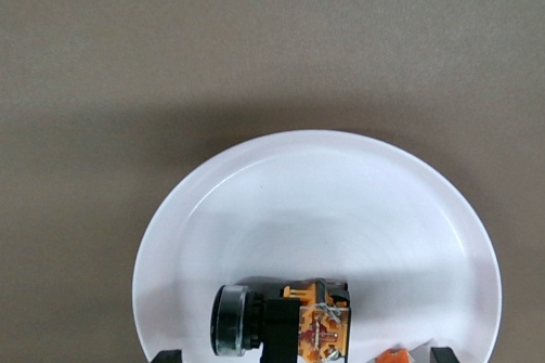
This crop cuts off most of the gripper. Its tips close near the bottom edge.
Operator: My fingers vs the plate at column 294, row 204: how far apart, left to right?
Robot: Should be 0.3 inches left.
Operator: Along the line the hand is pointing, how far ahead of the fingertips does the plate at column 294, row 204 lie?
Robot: 2.1 inches from the fingertips.
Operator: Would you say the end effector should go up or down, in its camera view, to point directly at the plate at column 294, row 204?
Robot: Shift up, then it points at the plate at column 294, row 204.
